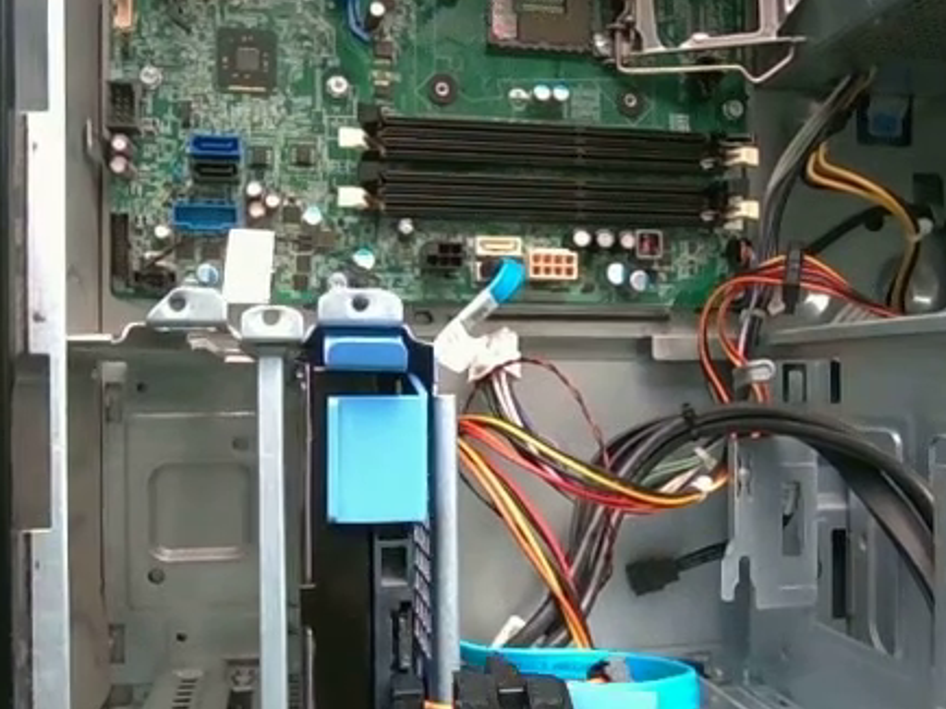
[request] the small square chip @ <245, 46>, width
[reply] 21 mm
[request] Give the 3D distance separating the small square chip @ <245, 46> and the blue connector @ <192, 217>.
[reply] 65 mm
